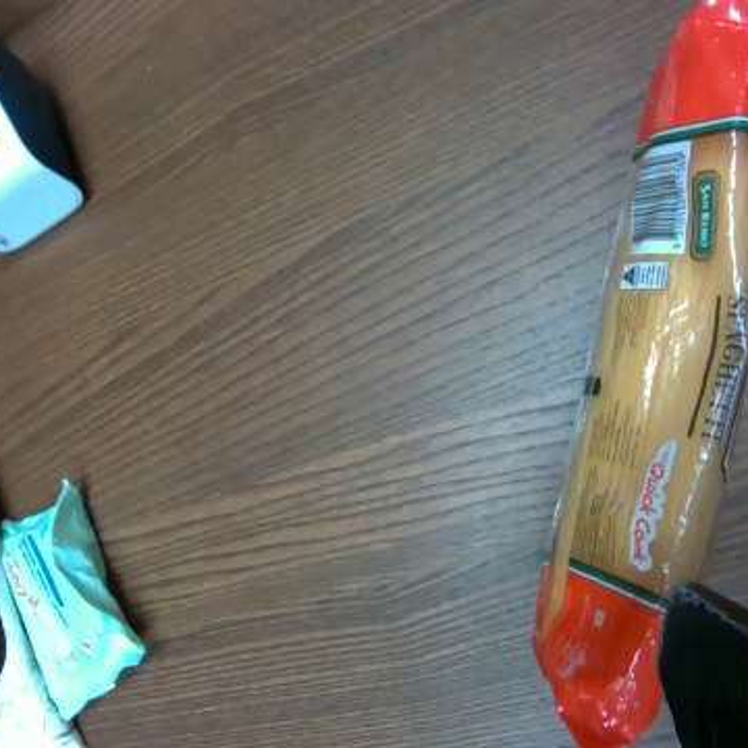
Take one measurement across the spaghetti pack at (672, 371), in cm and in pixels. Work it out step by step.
Real size ≈ 6.0 cm
Edges: (590, 353), (744, 388)
Size in the image = sqrt((744 - 590)^2 + (388 - 353)^2) = 158 px
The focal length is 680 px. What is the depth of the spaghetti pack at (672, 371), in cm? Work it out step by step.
Distance = focal length * real size / size in the image = 680 * 6.0 / 158 = 25.8 cm
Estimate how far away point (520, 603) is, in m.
0.330
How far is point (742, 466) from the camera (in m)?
0.297
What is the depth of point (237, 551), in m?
0.395
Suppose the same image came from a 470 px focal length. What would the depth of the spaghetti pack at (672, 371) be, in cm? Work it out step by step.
Distance = focal length * real size / size in the image = 470 * 6.0 / 158 = 17.8 cm
